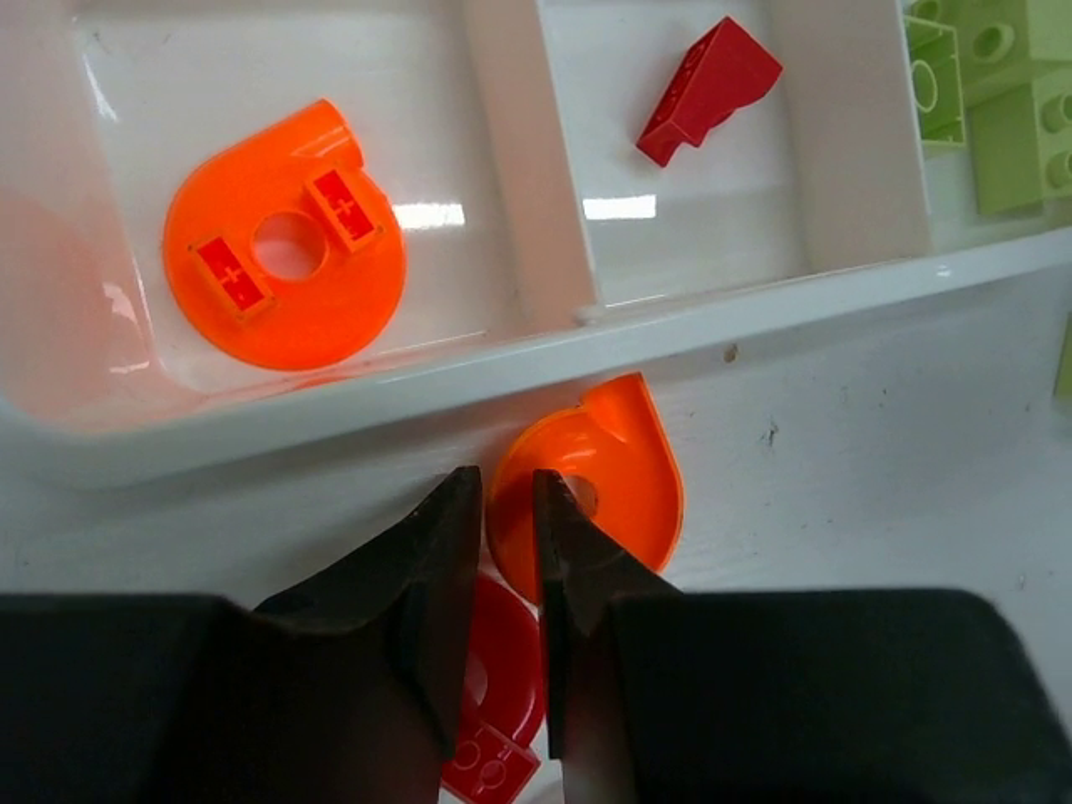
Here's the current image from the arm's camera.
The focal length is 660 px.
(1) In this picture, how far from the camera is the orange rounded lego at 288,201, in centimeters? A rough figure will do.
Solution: Around 12 cm.
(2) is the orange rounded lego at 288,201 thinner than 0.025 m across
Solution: No
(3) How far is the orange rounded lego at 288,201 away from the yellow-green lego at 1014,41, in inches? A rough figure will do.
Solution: About 7 in apart.
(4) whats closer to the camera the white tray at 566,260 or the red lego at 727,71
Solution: The white tray is in front.
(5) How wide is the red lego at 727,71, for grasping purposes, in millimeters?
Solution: Looks like 16 mm.
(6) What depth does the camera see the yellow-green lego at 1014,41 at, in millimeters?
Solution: It's roughly 169 mm from the lens.
